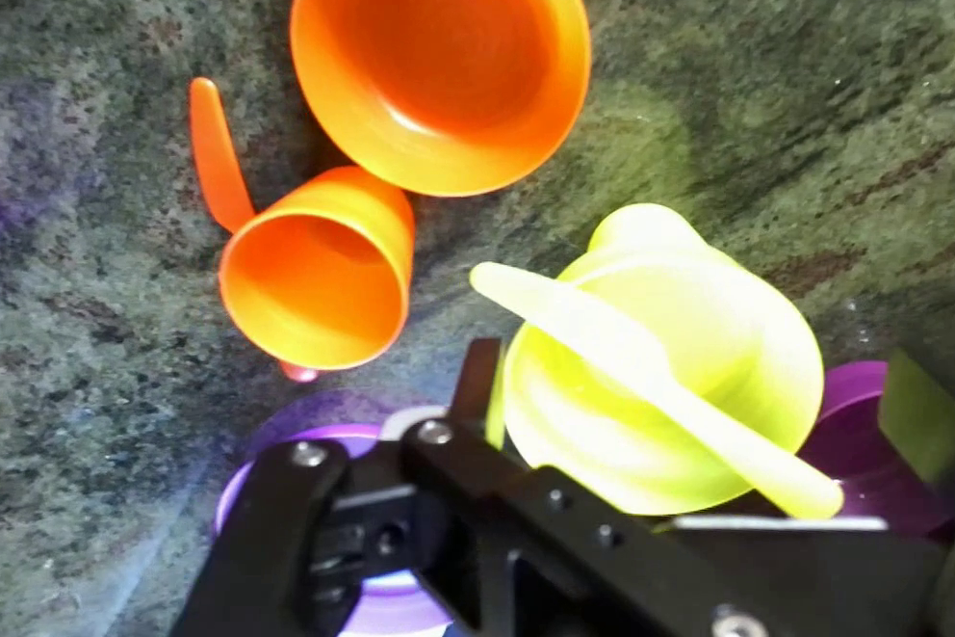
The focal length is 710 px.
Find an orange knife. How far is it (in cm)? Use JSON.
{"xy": [217, 154], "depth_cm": 34.9}
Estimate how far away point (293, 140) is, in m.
0.349
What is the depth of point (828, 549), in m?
0.092
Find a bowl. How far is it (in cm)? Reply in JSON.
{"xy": [444, 165], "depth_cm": 32.8}
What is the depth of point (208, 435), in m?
0.440
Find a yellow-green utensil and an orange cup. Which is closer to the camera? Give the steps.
Yellow-green utensil: at (651, 382), depth ≈ 25.5 cm
Orange cup: at (322, 270), depth ≈ 36.0 cm
Depths: 25.5 < 36.0
Answer: yellow-green utensil
